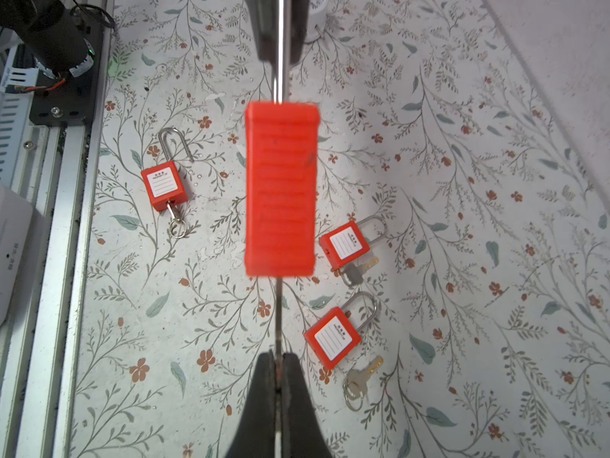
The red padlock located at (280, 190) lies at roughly 2.8 in from the camera.
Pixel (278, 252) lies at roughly 2.8 in from the camera.
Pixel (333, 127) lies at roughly 14.9 in from the camera.
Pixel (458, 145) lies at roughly 16.2 in from the camera.
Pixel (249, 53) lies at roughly 15.5 in from the camera.
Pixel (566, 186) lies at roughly 16.8 in from the camera.
